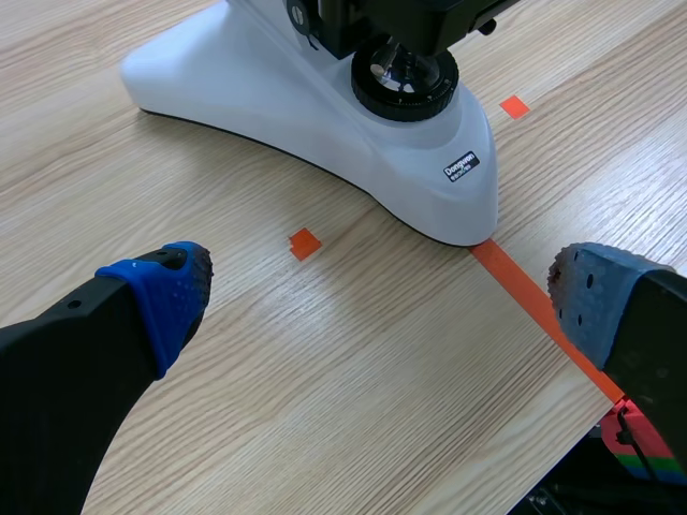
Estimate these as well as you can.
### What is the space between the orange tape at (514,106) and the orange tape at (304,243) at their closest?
roughly 194 millimetres

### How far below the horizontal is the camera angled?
roughly 66 deg

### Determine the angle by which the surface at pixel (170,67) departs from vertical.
roughly 66 deg

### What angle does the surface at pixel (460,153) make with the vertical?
roughly 69 deg

